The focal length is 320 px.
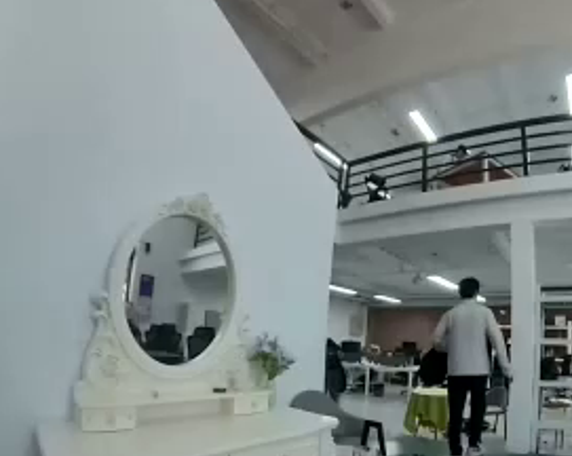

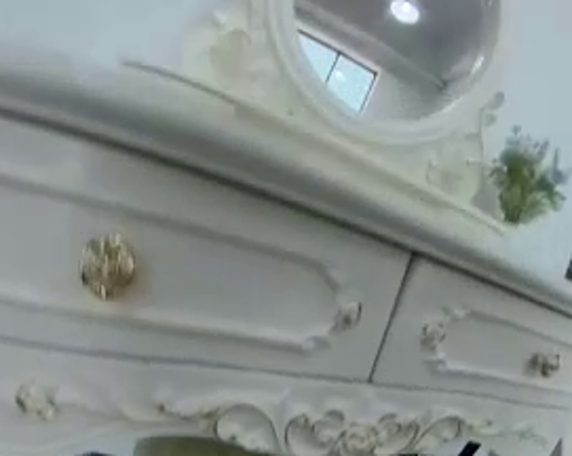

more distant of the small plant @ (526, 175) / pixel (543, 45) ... Pixel (543, 45)
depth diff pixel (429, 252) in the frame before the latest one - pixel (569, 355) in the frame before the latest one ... 1.73 m
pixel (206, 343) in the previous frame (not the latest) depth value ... 1.34 m
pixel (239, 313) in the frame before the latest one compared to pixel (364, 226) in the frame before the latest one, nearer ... Pixel (239, 313) in the frame before the latest one
